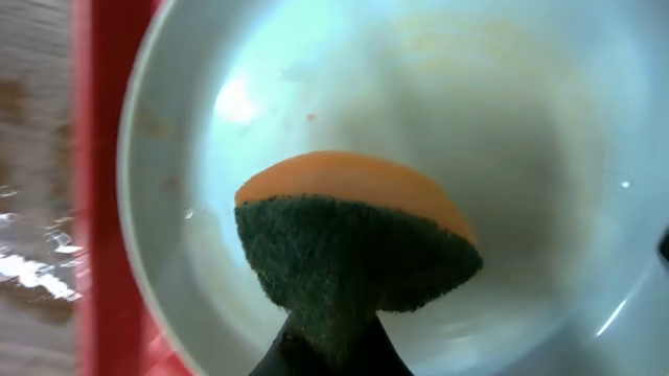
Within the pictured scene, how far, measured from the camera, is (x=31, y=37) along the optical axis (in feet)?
0.324

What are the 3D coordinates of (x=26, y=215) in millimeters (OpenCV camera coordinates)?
(-100, 9, 109)

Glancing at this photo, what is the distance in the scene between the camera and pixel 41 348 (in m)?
0.119

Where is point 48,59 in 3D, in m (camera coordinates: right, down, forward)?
(-0.086, -0.039, 0.100)

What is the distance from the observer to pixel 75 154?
0.106 meters

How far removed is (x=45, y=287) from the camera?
115 millimetres

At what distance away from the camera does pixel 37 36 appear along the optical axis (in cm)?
9.9

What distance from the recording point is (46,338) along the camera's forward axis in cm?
11.9

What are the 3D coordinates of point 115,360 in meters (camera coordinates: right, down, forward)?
(-0.075, 0.059, 0.115)

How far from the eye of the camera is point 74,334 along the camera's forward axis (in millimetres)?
120

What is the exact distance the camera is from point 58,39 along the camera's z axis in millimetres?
100

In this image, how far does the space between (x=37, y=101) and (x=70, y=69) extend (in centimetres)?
1.5

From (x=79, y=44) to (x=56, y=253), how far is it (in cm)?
6.8

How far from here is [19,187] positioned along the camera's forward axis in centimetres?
10.7
